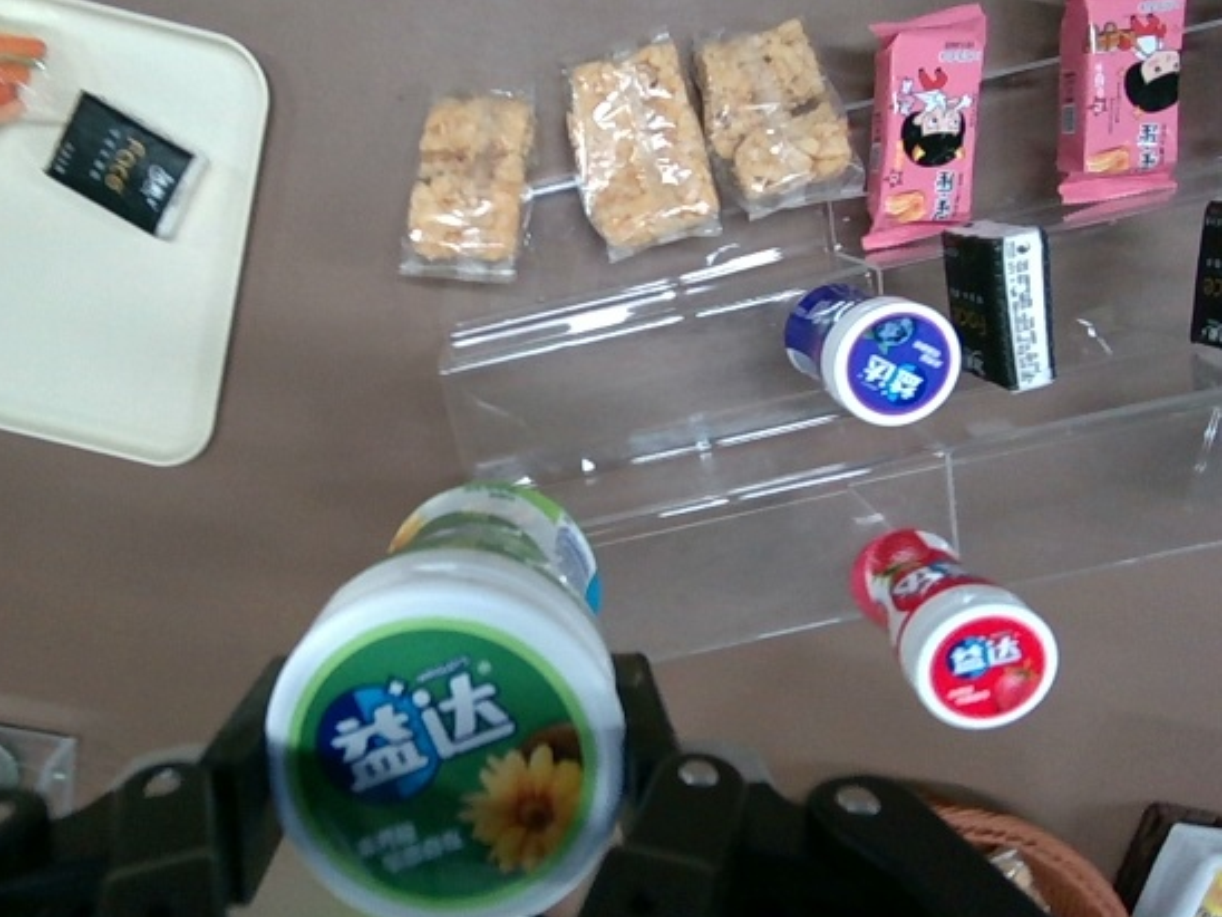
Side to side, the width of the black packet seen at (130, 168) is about 5.3 cm.
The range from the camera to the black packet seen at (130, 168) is 48.7 cm.
